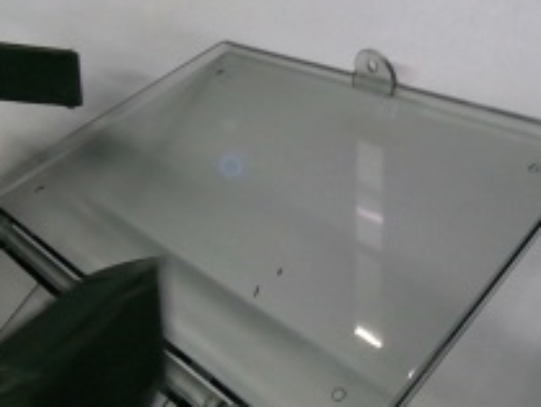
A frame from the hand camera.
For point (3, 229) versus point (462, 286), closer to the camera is point (462, 286).
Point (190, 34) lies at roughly 30 centimetres from the camera.
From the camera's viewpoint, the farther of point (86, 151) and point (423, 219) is point (86, 151).
